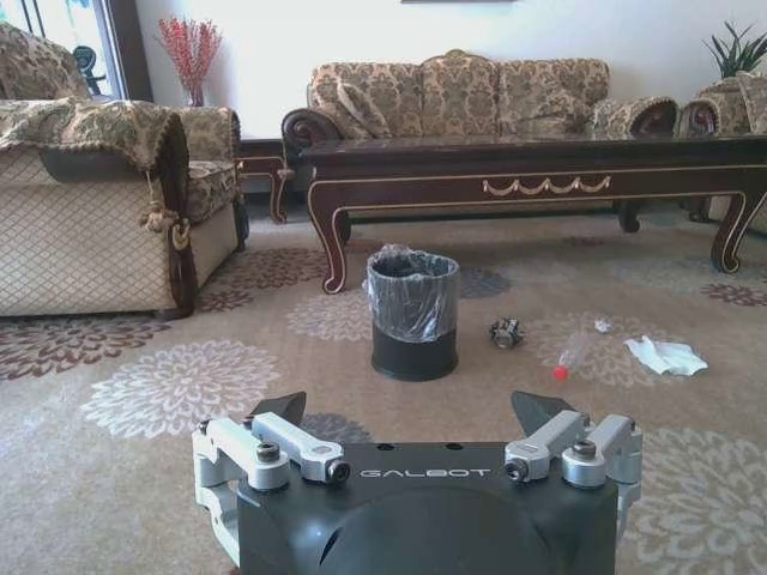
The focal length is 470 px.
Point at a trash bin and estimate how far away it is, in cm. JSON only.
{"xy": [412, 314], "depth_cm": 108.8}
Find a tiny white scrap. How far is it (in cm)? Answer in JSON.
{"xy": [602, 324], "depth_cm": 138.5}
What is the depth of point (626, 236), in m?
2.389
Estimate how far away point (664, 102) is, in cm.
266.6
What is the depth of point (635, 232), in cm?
246.3
